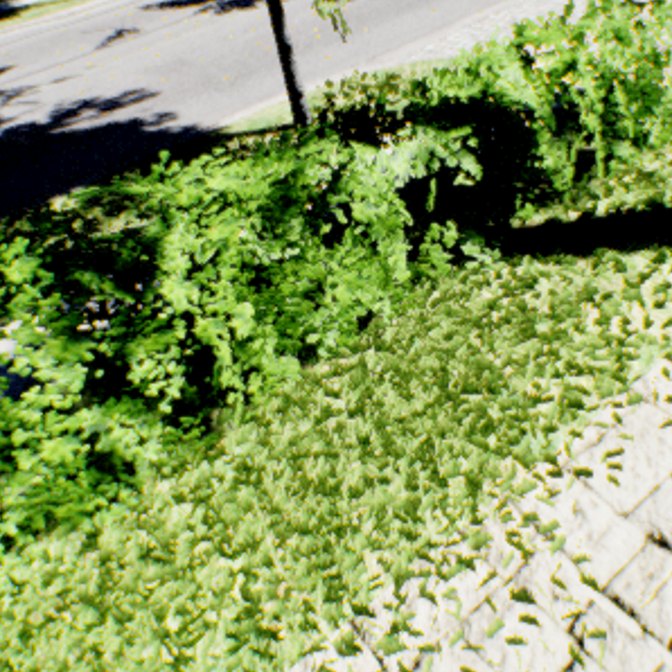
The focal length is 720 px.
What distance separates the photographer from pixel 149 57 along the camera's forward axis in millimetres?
11616

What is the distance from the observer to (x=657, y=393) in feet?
13.9

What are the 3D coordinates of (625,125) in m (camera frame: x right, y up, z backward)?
(2.45, 1.80, -5.81)

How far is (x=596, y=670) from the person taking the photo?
130 inches

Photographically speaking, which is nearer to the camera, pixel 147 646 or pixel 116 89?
pixel 147 646

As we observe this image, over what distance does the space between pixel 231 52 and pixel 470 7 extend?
3.76m

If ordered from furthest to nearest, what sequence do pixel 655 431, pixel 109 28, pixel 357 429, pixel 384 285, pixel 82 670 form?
pixel 109 28 → pixel 384 285 → pixel 357 429 → pixel 655 431 → pixel 82 670

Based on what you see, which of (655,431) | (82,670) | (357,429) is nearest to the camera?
(82,670)

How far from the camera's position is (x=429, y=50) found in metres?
9.35

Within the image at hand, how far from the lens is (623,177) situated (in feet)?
20.1

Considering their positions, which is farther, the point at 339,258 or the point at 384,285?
the point at 384,285

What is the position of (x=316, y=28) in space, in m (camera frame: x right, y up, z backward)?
(-0.29, 4.97, -11.10)

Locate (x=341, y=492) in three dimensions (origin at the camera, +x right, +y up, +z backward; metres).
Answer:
(0.04, -0.86, -4.21)

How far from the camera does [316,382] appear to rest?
197 inches

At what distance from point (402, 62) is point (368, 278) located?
203 inches

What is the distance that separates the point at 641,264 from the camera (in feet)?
17.2

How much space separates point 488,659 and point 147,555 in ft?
6.39

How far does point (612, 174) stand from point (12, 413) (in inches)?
194

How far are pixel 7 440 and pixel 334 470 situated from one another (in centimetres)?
181

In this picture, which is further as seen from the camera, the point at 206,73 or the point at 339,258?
the point at 206,73

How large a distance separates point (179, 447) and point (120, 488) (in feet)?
1.39

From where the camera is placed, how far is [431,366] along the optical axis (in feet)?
15.8

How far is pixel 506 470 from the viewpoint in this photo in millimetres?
4147
